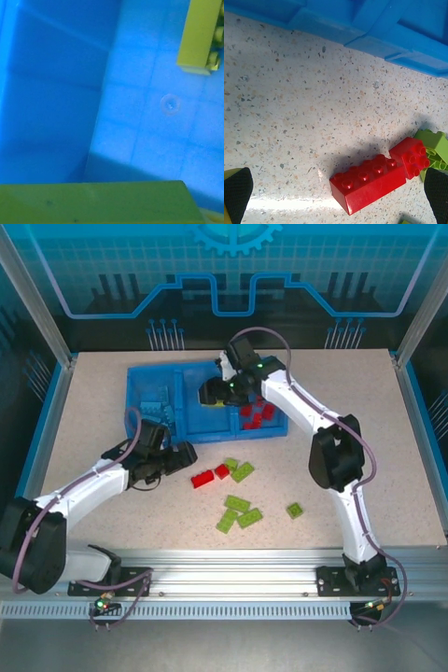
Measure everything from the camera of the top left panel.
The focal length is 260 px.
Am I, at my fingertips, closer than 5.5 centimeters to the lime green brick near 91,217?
yes

